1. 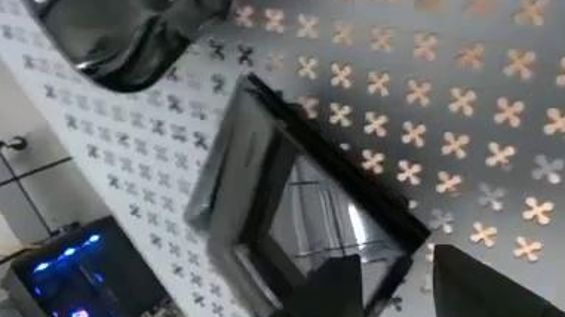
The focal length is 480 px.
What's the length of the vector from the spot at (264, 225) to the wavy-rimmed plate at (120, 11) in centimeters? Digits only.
7.3
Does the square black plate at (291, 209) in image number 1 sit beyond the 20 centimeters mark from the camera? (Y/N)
N
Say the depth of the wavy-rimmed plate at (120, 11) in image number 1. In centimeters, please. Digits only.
12.9
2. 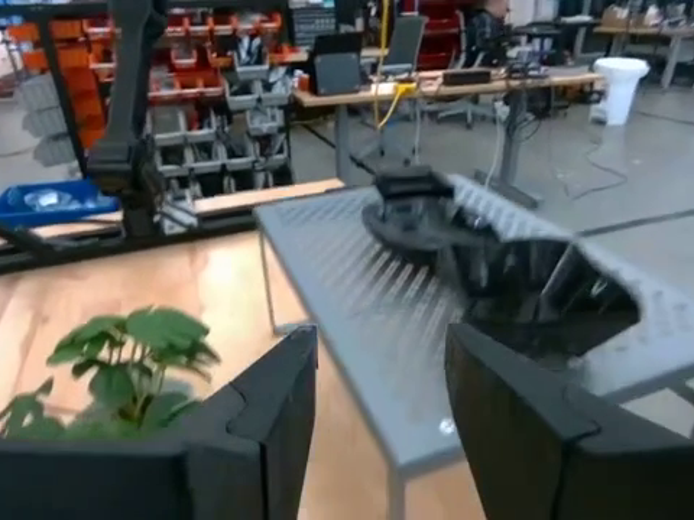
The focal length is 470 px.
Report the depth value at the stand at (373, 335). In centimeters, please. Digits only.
27.8
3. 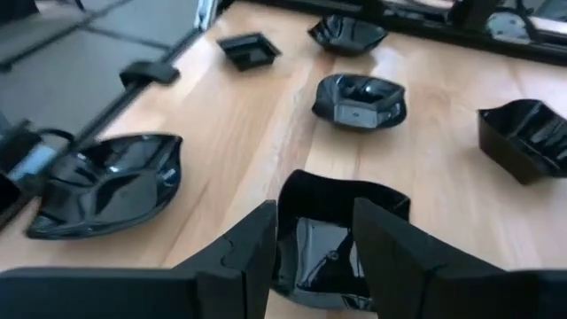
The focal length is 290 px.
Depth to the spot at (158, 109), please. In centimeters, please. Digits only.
28.3
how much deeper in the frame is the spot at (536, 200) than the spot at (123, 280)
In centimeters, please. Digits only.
21.2
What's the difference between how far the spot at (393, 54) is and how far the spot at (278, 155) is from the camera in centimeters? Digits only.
13.2
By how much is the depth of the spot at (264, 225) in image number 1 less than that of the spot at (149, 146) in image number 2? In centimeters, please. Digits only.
53.4
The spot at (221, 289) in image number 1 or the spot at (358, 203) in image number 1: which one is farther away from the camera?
spot at (221, 289) in image number 1
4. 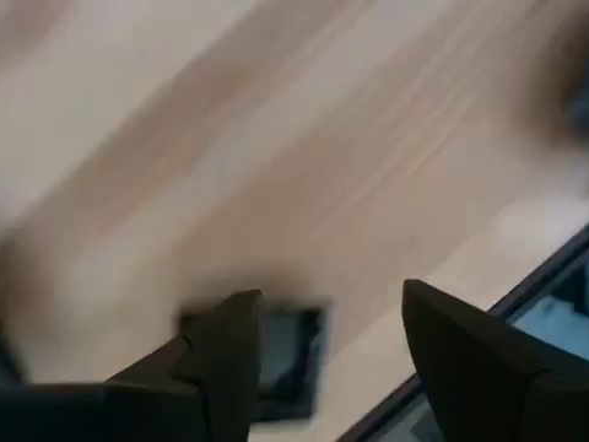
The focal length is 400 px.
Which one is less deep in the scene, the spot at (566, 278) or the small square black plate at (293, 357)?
small square black plate at (293, 357)
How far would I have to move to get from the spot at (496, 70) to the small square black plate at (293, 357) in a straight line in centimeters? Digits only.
15.6
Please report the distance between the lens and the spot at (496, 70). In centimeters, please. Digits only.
17.3
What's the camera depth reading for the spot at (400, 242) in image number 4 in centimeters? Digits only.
18.7
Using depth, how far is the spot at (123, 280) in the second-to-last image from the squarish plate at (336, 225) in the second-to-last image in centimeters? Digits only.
18.4
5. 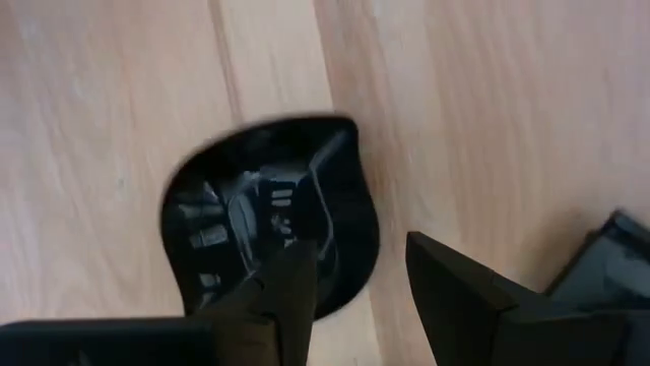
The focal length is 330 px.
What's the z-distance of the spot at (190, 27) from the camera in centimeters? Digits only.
15.0
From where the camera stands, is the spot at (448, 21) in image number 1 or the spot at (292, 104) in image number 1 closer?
spot at (448, 21) in image number 1
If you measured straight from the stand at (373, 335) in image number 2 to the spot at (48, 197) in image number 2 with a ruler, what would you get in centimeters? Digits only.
218.5
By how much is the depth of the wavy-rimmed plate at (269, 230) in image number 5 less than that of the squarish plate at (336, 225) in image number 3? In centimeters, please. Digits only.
7.3
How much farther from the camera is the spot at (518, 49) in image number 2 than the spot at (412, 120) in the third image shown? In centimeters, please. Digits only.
248.4
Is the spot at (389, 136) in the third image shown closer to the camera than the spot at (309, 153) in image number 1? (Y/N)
N
